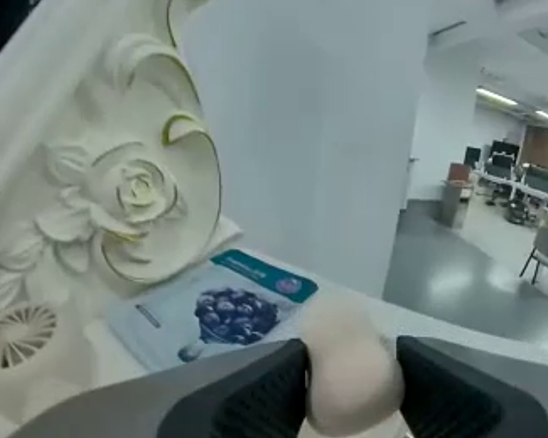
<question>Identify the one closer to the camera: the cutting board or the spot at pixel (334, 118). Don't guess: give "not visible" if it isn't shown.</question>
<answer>not visible</answer>
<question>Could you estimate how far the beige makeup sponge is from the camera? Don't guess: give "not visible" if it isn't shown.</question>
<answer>7.7 centimeters</answer>
